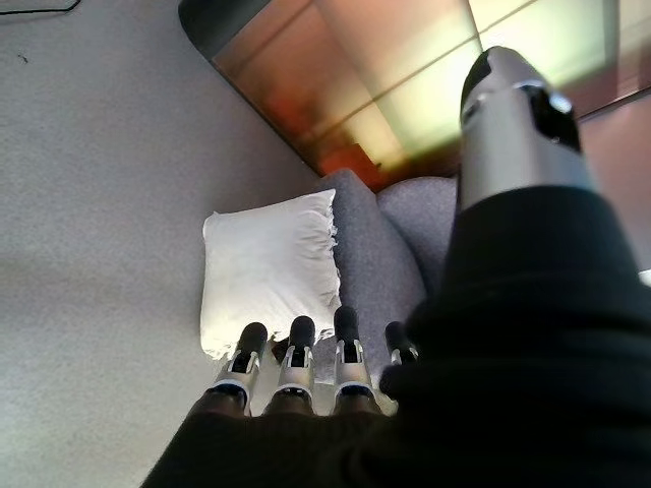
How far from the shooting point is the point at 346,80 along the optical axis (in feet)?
4.299

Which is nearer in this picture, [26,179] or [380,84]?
[26,179]

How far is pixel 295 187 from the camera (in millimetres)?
1445

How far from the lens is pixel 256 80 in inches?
51.51

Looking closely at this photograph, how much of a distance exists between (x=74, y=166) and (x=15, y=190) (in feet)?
0.452

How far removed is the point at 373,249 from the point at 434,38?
2.858 ft

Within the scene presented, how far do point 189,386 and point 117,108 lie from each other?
0.793 metres

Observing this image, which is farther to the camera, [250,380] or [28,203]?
[28,203]

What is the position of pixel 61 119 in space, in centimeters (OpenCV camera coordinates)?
(-63.9, -31.1, 76.0)

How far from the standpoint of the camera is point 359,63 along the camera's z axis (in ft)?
4.125

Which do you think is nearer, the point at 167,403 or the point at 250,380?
the point at 250,380

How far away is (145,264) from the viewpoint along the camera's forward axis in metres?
0.819

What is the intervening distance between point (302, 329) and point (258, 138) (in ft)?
4.275

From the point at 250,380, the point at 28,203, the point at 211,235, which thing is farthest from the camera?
the point at 211,235

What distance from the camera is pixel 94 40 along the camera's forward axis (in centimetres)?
87.5

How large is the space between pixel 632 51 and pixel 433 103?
0.755m

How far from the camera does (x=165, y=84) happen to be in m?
1.027

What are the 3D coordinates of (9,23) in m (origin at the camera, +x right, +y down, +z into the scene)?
(-0.747, -0.531, 0.720)

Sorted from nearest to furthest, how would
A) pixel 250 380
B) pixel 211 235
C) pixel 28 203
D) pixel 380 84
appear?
pixel 250 380, pixel 28 203, pixel 211 235, pixel 380 84

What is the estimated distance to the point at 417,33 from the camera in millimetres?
1169

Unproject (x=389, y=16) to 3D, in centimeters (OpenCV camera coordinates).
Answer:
(23.5, -82.7, 112.6)

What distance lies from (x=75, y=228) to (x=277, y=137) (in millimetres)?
923

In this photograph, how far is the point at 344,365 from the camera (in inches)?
4.80
